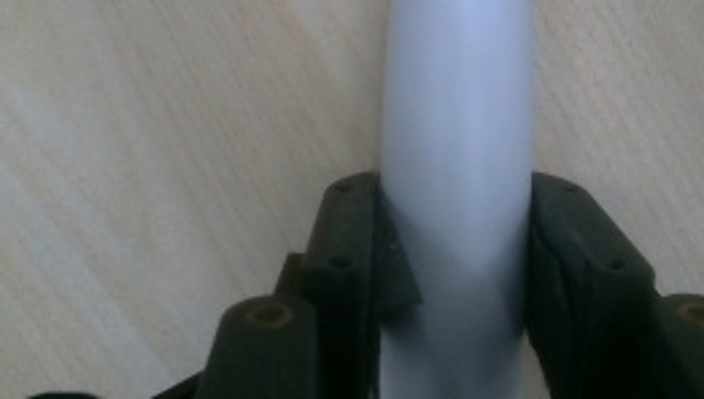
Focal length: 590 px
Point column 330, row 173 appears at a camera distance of 11.6 centimeters.
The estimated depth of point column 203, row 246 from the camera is 12.1 centimeters.
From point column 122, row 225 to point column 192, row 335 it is 2.7 centimeters.
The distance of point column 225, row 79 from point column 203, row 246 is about 3.4 centimeters.
